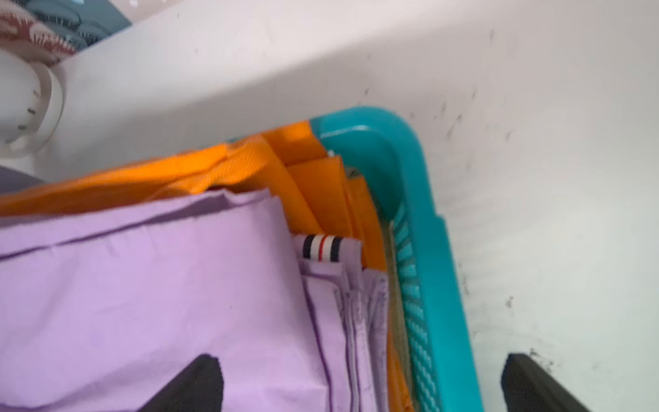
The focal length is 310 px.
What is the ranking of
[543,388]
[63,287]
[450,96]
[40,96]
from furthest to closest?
1. [40,96]
2. [450,96]
3. [63,287]
4. [543,388]

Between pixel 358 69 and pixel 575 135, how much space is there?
18.3 cm

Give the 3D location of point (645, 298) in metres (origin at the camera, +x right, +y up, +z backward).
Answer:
(0.207, -0.057, -0.189)

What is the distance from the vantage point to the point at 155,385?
16.3 centimetres

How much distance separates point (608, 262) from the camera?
19.9 cm

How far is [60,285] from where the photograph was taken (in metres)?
0.155

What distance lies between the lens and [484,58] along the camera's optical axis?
247mm

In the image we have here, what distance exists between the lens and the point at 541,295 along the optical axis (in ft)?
0.684

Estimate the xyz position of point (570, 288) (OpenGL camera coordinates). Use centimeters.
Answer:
(16.6, -5.3, -20.3)

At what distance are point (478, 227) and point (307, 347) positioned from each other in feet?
0.518

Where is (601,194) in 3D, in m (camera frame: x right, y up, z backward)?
(0.194, 0.008, -0.205)

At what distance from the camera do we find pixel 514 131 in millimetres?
230

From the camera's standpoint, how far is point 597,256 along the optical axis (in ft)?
0.659

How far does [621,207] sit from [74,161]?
524mm

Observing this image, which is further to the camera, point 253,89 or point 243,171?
point 253,89

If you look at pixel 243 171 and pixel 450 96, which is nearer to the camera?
pixel 243 171

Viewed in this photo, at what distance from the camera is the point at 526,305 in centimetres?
21.1

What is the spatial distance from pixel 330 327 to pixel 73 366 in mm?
129

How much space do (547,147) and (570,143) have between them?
0.016 metres

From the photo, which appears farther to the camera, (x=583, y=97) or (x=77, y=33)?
(x=77, y=33)

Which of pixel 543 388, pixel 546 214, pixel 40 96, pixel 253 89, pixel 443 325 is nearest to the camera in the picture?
pixel 543 388

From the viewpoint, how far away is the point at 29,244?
0.150 meters

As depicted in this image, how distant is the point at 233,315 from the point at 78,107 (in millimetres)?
391
